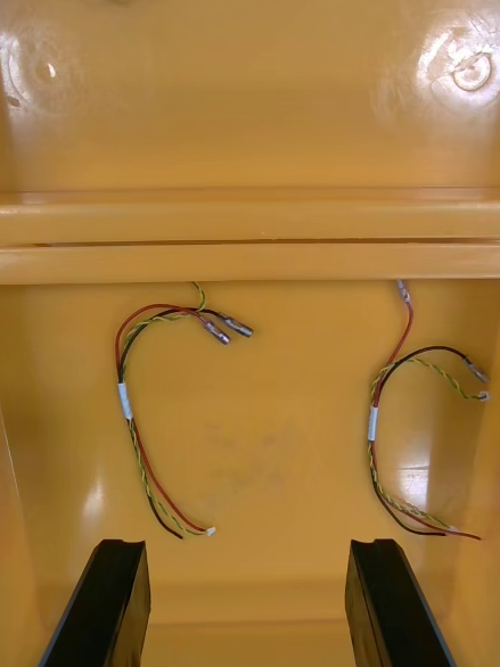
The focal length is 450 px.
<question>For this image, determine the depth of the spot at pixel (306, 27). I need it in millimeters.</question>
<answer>214 millimeters</answer>
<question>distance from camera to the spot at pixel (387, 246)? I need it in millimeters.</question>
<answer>185 millimeters</answer>
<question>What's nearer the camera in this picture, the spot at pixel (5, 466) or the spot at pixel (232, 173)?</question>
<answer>The spot at pixel (232, 173)</answer>
